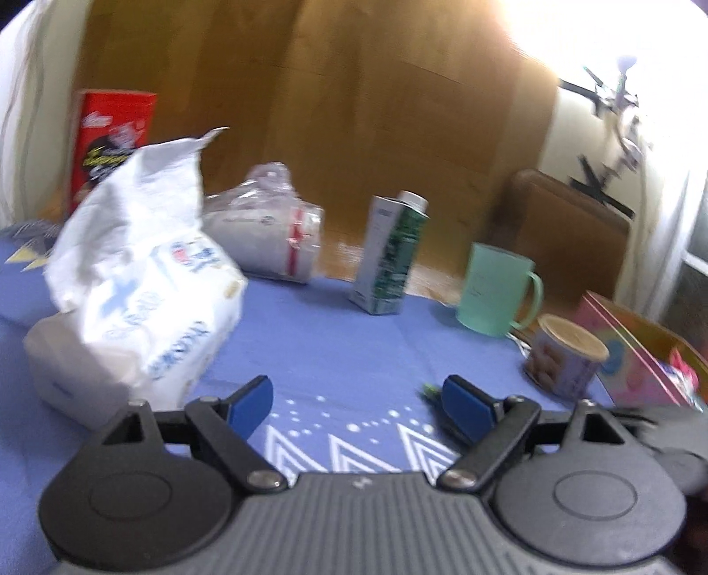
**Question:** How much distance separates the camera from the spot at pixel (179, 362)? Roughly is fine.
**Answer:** 5 in

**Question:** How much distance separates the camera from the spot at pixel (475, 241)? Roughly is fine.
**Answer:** 20 in

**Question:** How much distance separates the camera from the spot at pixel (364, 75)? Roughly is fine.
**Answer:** 14 in

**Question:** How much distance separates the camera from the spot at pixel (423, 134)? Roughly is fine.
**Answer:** 16 in

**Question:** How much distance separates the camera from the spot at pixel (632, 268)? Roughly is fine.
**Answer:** 23 in

